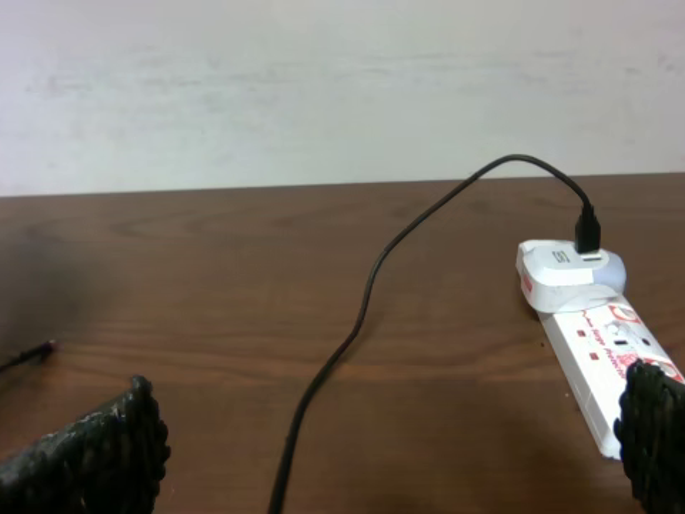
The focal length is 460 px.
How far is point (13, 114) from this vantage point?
622 millimetres

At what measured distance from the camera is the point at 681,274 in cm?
38.5

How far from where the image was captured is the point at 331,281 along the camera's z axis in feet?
1.409

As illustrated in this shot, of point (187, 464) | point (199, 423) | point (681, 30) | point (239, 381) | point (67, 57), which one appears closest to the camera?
point (187, 464)

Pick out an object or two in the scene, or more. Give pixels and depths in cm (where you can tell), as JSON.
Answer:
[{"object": "pale wall", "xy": [354, 86], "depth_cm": 56.0}, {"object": "strip", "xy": [605, 356], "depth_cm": 28.0}, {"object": "cable", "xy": [354, 329]}]

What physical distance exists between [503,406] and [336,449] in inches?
4.30

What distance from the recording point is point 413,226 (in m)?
0.495

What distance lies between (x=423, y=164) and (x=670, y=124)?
12.22 inches

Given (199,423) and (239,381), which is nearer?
(199,423)

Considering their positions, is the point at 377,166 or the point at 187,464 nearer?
the point at 187,464

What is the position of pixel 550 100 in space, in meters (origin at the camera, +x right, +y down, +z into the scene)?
(0.253, -0.191, 0.543)

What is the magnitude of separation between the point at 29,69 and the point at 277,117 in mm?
303

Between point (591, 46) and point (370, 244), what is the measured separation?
13.60 inches

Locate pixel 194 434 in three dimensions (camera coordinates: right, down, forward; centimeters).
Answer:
(-9.2, 11.2, 30.0)

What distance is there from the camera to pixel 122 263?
0.495 m

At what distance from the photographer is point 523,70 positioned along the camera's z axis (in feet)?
1.735

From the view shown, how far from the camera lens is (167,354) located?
0.368m

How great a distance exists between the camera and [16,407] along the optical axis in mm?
337
